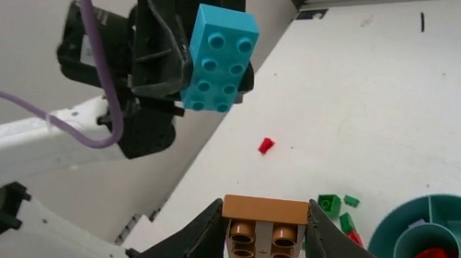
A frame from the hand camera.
### Does the blue brick at (224,34) fit in 20 millimetres of space side to side?
(a) No
(b) Yes
a

### Please estimate the real-world length of the blue brick at (224,34), taking its longest visible dimension.
(a) 256 millimetres
(b) 128 millimetres
(c) 63 millimetres
c

### What's the range from the camera to the green brick at (329,202)?
(a) 566 millimetres
(b) 259 millimetres
(c) 1238 millimetres
a

### what is distance between the green brick at (329,202) and the teal divided bowl at (456,224)
(a) 194 millimetres
(b) 389 millimetres
a

